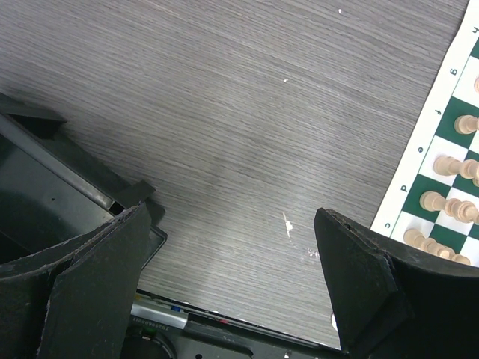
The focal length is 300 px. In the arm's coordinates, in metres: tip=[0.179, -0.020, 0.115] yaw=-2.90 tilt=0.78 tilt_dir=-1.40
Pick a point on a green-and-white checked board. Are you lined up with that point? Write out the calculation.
Green-and-white checked board: at (453, 97)
Where the gripper would land if lowered straight down: (225, 189)
Error right in the picture: about 0.202 m
Error up in the picture: about 0.081 m
Picture right, in the arm's axes = (cos(yaw), sin(yaw)) = (cos(-2.90), sin(-2.90)) = (-0.971, -0.239)
Picture up, in the arm's axes = (-sin(yaw), cos(yaw)) = (0.239, -0.971)
Move = error right * picture right + error up * picture up = 0.202 * (-0.971, -0.239) + 0.081 * (0.239, -0.971) = (-0.177, -0.127) m
New position = tip + move = (0.179, -0.020) + (-0.177, -0.127) = (0.002, -0.147) m
Distance to move = sqrt((-0.177)^2 + (-0.127)^2) = 0.218 m
Lined up (within 0.02 m)? 0.218 >= 0.02, so no
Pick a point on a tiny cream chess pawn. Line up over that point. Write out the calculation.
Tiny cream chess pawn: at (466, 123)
Where the gripper would land if lowered straight down: (225, 189)
Error right in the picture: about 0.208 m
Error up in the picture: about 0.057 m
Picture right, in the arm's axes = (cos(yaw), sin(yaw)) = (cos(-2.90), sin(-2.90)) = (-0.971, -0.239)
Picture up, in the arm's axes = (-sin(yaw), cos(yaw)) = (0.239, -0.971)
Move = error right * picture right + error up * picture up = 0.208 * (-0.971, -0.239) + 0.057 * (0.239, -0.971) = (-0.188, -0.105) m
New position = tip + move = (0.179, -0.020) + (-0.188, -0.105) = (-0.009, -0.125) m
Distance to move = sqrt((-0.188)^2 + (-0.105)^2) = 0.215 m
Already lined up (within 0.02 m)? 0.215 >= 0.02, so no
